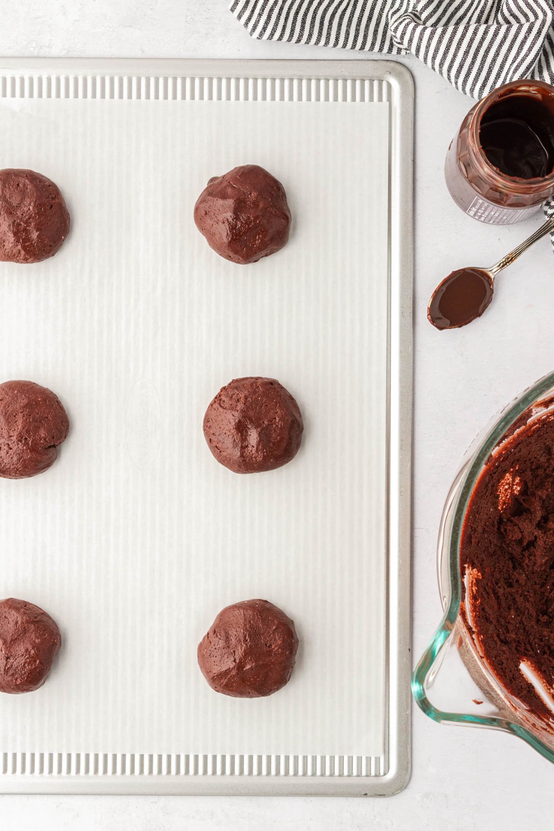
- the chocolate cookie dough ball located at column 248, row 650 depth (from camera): 436 mm
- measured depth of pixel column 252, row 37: 462 mm
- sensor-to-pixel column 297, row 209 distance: 459 mm
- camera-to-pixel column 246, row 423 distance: 438 mm
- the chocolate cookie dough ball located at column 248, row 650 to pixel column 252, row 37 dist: 292 mm
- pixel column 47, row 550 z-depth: 458 mm
